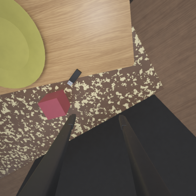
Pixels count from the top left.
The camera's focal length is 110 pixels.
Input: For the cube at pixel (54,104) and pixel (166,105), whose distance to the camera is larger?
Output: pixel (166,105)
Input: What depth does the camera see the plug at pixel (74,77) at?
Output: about 30 centimeters
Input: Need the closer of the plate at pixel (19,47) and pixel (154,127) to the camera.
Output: the plate at pixel (19,47)
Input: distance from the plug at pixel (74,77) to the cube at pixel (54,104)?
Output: about 9 centimeters
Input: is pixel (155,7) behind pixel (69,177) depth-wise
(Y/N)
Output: Y
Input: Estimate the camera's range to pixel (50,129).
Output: about 40 centimeters
